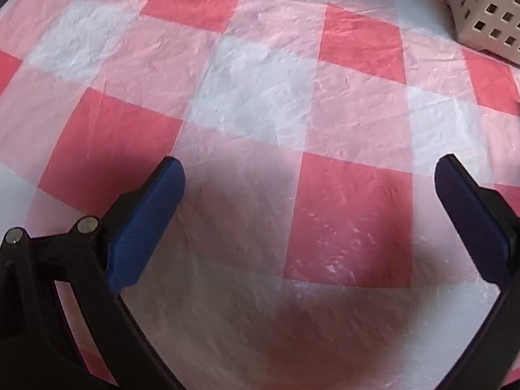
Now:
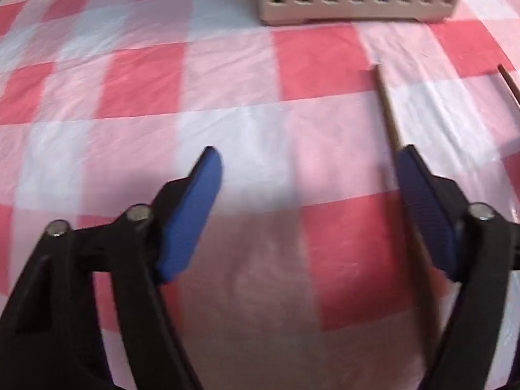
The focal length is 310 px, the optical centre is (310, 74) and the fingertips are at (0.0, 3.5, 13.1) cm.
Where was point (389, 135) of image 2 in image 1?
out of view
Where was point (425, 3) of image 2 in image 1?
out of view
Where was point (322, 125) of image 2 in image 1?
[501, 130]
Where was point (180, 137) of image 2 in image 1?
[411, 105]
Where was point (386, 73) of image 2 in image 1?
out of view
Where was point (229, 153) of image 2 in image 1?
[448, 131]
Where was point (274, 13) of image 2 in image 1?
[470, 35]
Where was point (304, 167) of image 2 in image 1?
[494, 156]
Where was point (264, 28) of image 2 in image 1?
[455, 42]
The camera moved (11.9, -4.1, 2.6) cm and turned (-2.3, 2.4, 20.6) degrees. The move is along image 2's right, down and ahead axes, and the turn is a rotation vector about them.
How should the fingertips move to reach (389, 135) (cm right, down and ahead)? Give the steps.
Same point in image 1: out of view, so can't triangulate
Depth by eye ≈ 15.2 cm
Right of the camera ≈ 4.0 cm
Down from the camera ≈ 3.1 cm
From the fingertips = (right, down, depth) - fingertips = (4.0, 3.1, 15.2) - (0.0, 3.5, 13.1) = (4.0, -0.4, 2.1) cm
If I closed now, would that point be between the fingertips? no
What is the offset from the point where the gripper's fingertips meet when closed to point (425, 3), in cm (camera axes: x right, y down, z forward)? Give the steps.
Same point in image 1: out of view, so can't triangulate
Depth by eye ≈ 20.1 cm
Right of the camera ≈ 8.0 cm
Down from the camera ≈ -4.9 cm
From the fingertips = (right, down, depth) - fingertips = (8.0, -4.9, 20.1) - (0.0, 3.5, 13.1) = (8.0, -8.4, 7.0) cm
If I closed now, would that point be between the fingertips? no
